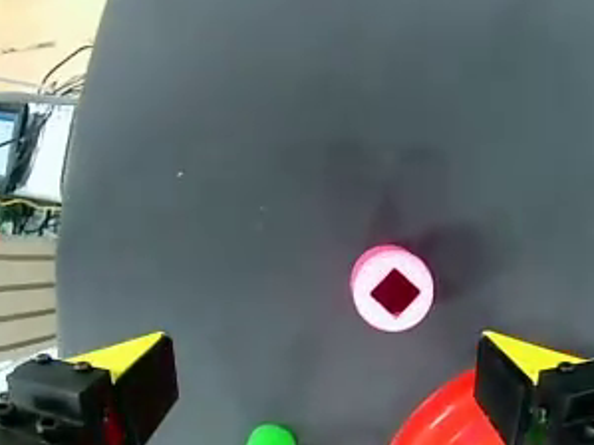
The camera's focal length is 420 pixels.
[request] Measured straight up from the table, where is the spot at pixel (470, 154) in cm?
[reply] 0.0 cm
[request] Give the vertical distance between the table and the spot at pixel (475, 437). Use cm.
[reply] 2.3 cm
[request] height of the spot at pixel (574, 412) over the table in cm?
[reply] 17.0 cm
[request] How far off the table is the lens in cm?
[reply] 23.4 cm
